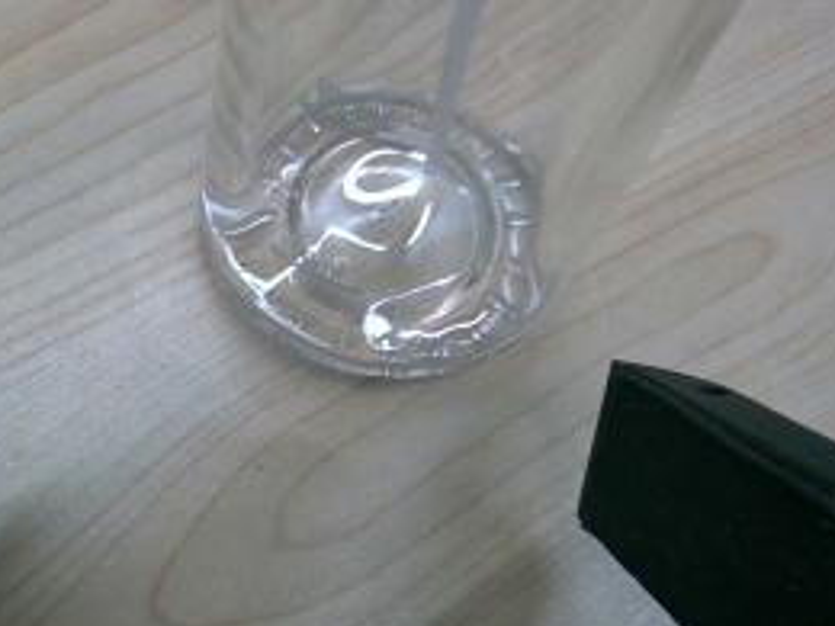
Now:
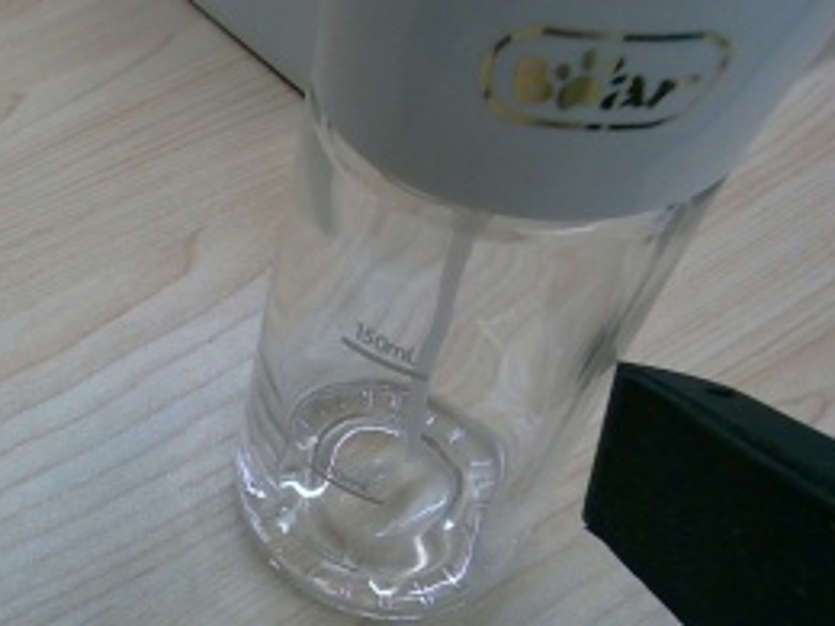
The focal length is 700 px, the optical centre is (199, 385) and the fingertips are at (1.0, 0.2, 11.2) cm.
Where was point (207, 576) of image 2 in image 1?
[163, 332]
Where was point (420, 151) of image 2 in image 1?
out of view
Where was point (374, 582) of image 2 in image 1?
[376, 336]
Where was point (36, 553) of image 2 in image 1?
out of view
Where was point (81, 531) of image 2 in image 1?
[3, 282]
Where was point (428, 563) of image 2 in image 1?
[448, 309]
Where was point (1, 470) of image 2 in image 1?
out of view
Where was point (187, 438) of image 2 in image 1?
[139, 169]
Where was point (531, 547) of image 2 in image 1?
[573, 297]
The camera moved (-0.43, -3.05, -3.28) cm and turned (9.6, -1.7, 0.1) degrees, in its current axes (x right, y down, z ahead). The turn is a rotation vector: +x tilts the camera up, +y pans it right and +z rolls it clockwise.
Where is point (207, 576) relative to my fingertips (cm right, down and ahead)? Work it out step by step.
In image 1: (163, 332)
Lens distortion: small
With the camera's turn undone = (163, 332) rotated by (-9.6, 1.7, -0.1) degrees = (184, 450)
Disparity in y = 450 - 576 = -126 px
Pixels from centre = 450 - 385 = 65 px
Depth = (focal length × move down - pixels from centre × move ahead) / disparity = (700 × (-3.05) - 65 × (-3.28)) / (-126) = (-2135 - (-213.2)) / (-126) = -1921.8 / (-126) = 15.3 cm
Right of the camera = (x - centre x) × depth / focal length = (207 - 199) × 15.3 / 700 = 0.2 cm
Down from the camera = (y - centre y) × depth / focal length = (576 - 385) × 15.3 / 700 = 4.2 cm
From the fingertips = (right, down, depth) - fingertips = (0.2, 4.2, 15.3) - (1.0, 0.2, 11.2) = (-0.8, 4.0, 4.1) cm
Would the fingertips close on that exact spot? no
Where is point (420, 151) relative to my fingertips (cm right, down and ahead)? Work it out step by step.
In image 1: out of view, so can't triangulate
Estimated depth ≈ 8.2 cm
Right of the camera = (x - centre x) × depth / focal length = (420 - 199) × 8.2 / 700 = 2.6 cm
Down from the camera = (y - centre y) × depth / focal length = (151 - 385) × 8.2 / 700 = -2.7 cm
From the fingertips = (right, down, depth) - fingertips = (2.6, -2.7, 8.2) - (1.0, 0.2, 11.2) = (1.6, -2.9, -3.0) cm
Would the fingertips close on that exact spot? no
